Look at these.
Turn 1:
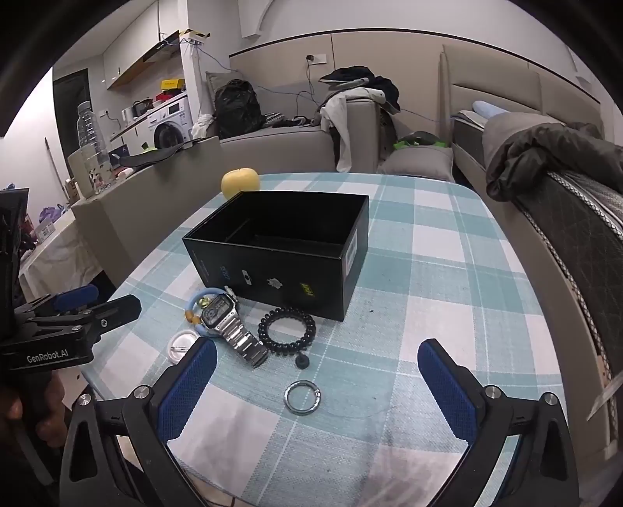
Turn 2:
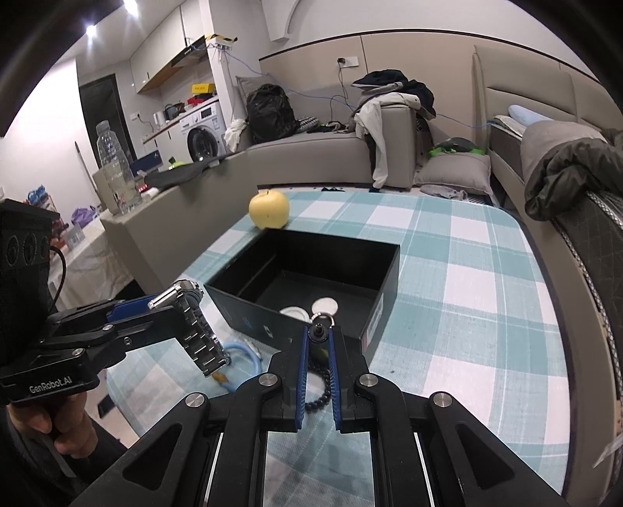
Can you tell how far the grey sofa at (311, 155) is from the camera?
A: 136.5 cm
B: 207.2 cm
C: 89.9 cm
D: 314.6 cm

A: 136.5 cm

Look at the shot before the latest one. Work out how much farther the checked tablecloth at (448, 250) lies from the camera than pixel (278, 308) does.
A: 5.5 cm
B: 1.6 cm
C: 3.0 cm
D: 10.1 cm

A: 5.5 cm

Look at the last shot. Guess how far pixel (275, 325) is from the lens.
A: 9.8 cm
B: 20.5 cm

B: 20.5 cm

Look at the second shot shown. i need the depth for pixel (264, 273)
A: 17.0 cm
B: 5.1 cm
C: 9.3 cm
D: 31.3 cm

D: 31.3 cm

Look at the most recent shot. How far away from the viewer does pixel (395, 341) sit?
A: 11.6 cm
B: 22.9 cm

B: 22.9 cm

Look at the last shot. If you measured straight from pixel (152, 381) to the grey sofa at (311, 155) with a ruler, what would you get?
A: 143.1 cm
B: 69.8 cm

A: 143.1 cm

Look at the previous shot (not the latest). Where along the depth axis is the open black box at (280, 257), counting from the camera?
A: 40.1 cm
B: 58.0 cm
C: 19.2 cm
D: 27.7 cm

C: 19.2 cm

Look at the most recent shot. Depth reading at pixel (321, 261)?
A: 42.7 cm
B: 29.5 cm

B: 29.5 cm

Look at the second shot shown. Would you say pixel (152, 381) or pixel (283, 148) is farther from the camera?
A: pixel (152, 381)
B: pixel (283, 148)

B: pixel (283, 148)

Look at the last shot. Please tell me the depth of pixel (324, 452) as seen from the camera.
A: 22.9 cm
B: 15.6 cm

B: 15.6 cm

